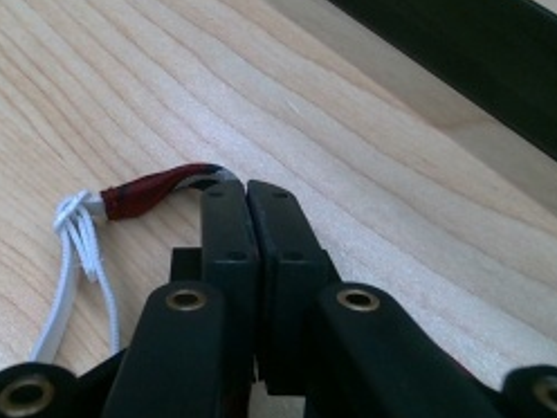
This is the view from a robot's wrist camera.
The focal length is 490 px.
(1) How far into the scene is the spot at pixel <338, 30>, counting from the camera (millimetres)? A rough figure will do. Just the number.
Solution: 144
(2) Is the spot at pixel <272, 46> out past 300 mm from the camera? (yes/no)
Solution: No.
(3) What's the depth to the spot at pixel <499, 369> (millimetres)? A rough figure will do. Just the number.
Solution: 109
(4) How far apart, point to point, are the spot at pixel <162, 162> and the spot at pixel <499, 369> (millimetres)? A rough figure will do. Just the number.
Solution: 88
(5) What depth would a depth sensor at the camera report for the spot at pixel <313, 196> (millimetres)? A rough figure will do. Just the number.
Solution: 121
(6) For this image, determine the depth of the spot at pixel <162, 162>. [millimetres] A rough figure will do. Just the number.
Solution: 120
